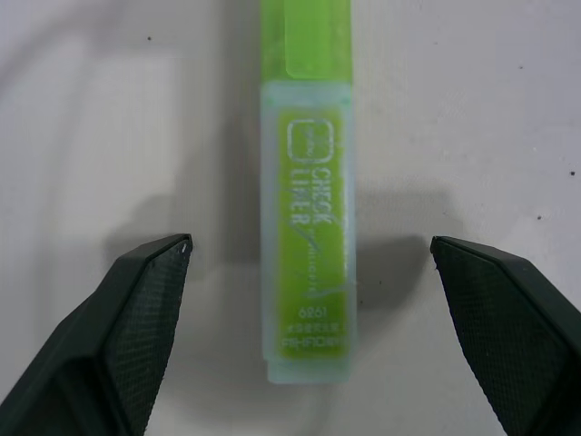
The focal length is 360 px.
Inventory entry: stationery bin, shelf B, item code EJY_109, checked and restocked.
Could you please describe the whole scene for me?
A green highlighter with a translucent lower body lies on a pale surface dotted with small dark specks. Two dark, textured gripper fingers reach in from the lower left and lower right, one on each side of it. Soft shadows fall across the surface around them.
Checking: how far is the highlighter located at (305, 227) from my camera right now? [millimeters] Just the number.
81
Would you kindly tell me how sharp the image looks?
Somewhat soft and slightly blurry.
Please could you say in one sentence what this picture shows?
The picture shows a green highlighter lying between the two dark fingers of a gripper on a light surface.
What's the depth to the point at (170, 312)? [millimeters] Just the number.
85
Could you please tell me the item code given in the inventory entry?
EJY_109
